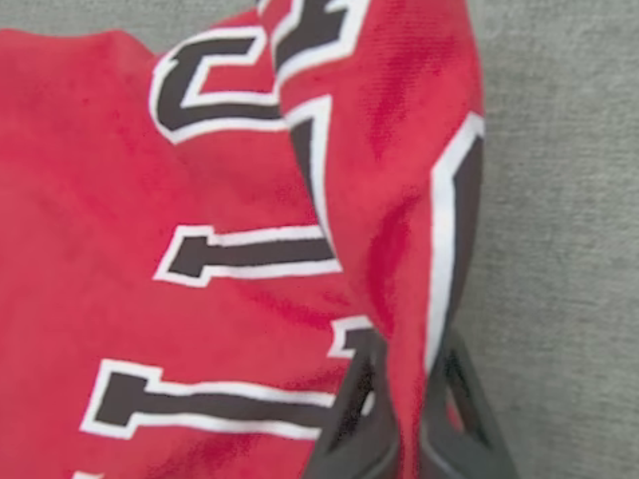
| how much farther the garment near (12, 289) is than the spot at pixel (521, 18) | 0.8 in |
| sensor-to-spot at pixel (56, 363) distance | 5.5 in |
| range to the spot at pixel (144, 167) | 5.8 in |
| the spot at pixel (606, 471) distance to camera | 3.9 in |
